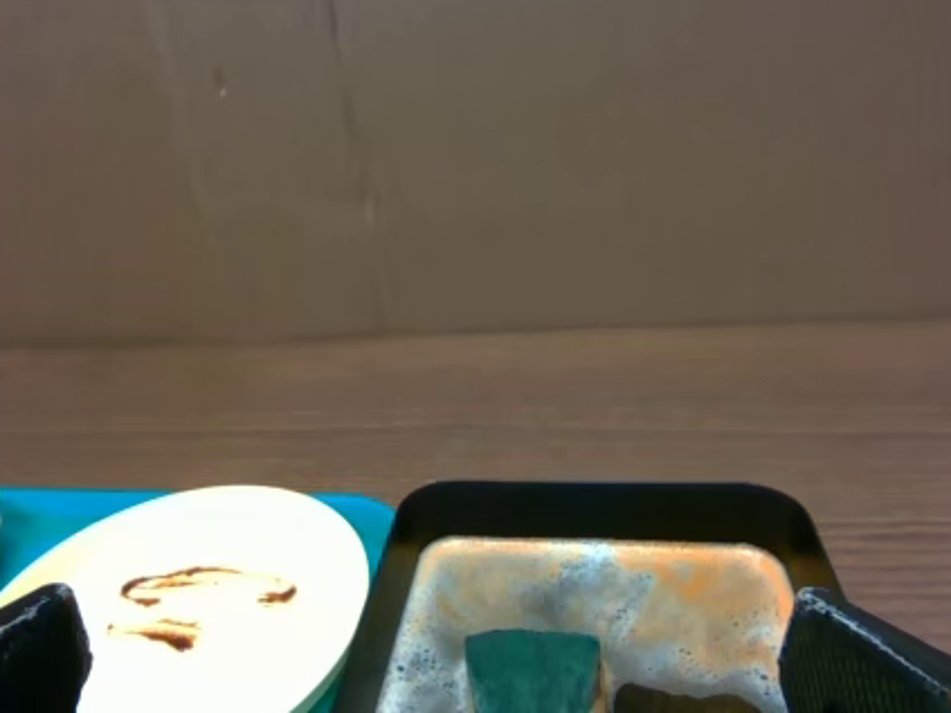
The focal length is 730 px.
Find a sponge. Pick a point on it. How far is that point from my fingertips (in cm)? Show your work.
Where the fingertips would meet: at (427, 627), depth ~ 9.5 cm
Sponge: at (531, 689), depth ~ 26.6 cm
Ahead = object depth - fingertip depth = 26.6 - 9.5 = 17.1 cm
Right of the fingertips ~ 3.8 cm
Down from the fingertips ~ 8.6 cm
Distance = sqrt(ahead**2 + right**2 + down**2) = sqrt(17.1**2 + 3.8**2 + 8.6**2) = 19.5 cm
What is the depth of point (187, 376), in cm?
63.3
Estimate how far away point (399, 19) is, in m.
0.533
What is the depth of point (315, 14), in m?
0.541
